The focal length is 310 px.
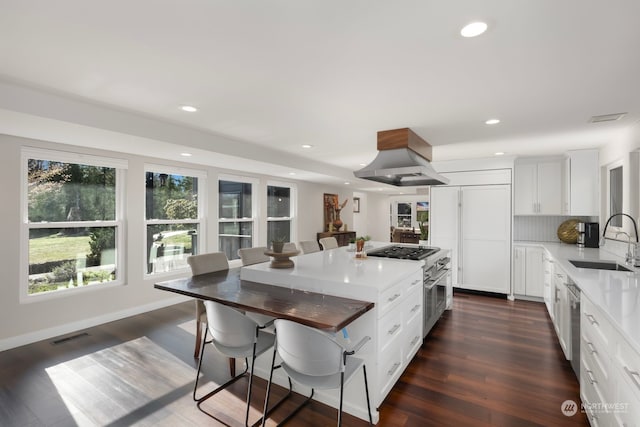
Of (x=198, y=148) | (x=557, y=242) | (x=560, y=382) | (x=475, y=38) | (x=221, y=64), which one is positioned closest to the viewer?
(x=475, y=38)

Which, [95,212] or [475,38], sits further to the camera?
[95,212]

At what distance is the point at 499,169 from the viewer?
16.3ft

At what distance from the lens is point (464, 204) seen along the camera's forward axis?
5.21 m

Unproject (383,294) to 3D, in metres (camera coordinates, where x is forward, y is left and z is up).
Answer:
(2.17, -0.44, -0.56)

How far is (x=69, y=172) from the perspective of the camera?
369cm

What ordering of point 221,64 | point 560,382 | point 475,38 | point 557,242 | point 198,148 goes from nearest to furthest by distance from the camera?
1. point 475,38
2. point 221,64
3. point 560,382
4. point 198,148
5. point 557,242

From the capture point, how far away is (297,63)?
195 centimetres

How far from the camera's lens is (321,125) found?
131 inches

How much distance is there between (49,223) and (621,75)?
5.37m

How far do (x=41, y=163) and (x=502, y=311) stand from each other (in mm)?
6005

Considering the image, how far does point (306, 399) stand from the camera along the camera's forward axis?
2336 mm

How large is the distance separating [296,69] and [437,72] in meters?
0.93

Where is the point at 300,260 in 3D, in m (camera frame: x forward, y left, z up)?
(3.23, 0.20, -0.49)

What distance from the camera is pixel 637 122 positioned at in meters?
3.07

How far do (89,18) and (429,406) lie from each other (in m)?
3.09

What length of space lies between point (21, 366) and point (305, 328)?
9.67 ft

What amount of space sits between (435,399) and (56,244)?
13.9ft

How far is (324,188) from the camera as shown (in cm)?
806

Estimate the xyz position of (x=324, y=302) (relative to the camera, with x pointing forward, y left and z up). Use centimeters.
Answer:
(207, -3, -59)

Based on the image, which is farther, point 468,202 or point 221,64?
point 468,202

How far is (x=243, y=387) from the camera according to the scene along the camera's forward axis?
2494 millimetres

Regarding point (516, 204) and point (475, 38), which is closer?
point (475, 38)
